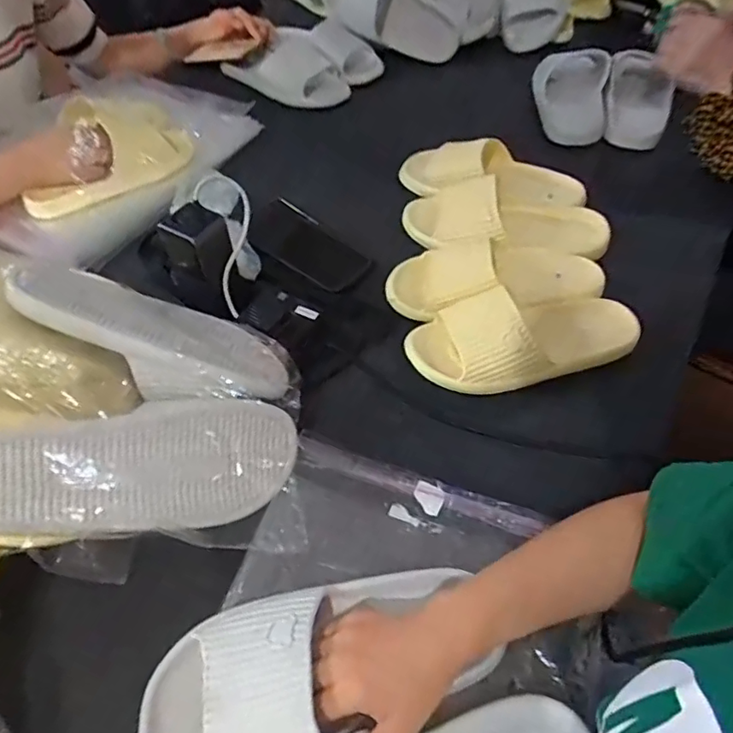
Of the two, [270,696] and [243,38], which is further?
[243,38]

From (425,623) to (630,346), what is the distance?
0.382 metres

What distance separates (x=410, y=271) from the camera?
0.652 meters

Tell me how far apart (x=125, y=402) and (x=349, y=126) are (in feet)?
2.489

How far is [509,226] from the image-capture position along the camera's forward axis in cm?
69.6

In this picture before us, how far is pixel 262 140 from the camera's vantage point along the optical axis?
35.22 inches

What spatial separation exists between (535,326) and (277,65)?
0.635 m

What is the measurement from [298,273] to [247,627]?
41.6 cm

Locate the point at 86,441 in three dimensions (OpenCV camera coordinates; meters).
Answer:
(-0.220, 0.059, 0.415)

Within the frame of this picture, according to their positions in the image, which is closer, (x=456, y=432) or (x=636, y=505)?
(x=636, y=505)

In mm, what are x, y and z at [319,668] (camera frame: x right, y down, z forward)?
(-33, 207, 356)

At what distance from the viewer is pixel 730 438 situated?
1.143 metres

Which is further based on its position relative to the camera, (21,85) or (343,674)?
(21,85)

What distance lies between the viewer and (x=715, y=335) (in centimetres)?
104.4

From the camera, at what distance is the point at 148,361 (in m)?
0.478

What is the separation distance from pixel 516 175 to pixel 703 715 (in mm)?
692

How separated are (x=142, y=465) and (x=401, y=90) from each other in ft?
2.918

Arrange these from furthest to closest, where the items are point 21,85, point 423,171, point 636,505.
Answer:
point 21,85 > point 423,171 > point 636,505

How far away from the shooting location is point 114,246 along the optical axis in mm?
705

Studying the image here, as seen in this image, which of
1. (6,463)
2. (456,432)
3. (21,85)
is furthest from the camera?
(21,85)

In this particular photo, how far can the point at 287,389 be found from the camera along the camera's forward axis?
501 mm

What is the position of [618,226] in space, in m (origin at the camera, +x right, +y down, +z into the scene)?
(0.345, -0.190, 0.755)

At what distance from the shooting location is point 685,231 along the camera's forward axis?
770mm
